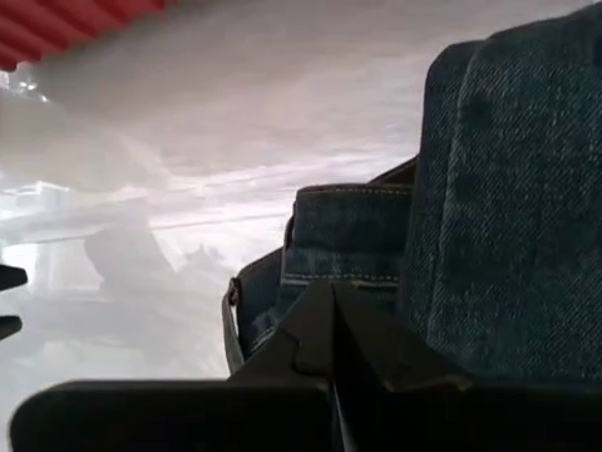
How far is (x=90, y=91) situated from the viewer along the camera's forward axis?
0.982ft

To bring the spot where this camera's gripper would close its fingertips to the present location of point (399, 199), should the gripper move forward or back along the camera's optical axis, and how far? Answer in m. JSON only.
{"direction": "forward", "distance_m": 0.035}

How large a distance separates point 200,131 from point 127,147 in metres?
0.064

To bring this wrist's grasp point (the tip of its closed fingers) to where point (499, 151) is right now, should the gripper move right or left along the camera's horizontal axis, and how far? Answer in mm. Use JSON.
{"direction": "right", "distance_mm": 40}

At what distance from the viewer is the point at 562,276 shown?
3.75 inches

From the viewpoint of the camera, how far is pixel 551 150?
95mm

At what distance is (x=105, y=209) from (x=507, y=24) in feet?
0.836

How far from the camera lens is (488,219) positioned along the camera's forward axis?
9.9 centimetres

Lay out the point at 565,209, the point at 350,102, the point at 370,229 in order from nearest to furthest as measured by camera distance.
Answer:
the point at 565,209
the point at 370,229
the point at 350,102

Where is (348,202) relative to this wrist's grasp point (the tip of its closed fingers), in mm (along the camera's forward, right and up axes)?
(40, 10, 28)

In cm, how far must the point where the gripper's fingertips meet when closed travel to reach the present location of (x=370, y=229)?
4.4

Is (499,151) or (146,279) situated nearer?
(499,151)

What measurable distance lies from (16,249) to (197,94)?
0.666 ft

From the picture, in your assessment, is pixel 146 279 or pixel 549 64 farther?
pixel 146 279

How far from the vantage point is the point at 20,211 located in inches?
12.57

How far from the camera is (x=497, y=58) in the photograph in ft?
0.330

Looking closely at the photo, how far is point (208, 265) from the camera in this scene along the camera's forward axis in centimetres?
22.7

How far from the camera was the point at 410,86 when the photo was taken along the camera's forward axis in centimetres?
19.2

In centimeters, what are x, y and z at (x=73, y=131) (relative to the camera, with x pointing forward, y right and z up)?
(30.2, -17.3, 7.2)

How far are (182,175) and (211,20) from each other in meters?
0.101

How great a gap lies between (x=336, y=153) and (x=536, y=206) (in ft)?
0.386

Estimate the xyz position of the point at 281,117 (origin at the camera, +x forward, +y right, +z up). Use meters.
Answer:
(0.221, -0.011, 0.059)

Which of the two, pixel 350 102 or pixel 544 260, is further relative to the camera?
pixel 350 102

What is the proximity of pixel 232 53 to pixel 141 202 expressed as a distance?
0.360ft

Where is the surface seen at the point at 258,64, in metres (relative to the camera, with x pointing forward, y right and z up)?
(0.233, -0.024, 0.093)

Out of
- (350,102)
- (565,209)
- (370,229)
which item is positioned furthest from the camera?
(350,102)

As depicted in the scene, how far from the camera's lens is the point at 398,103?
0.632 feet
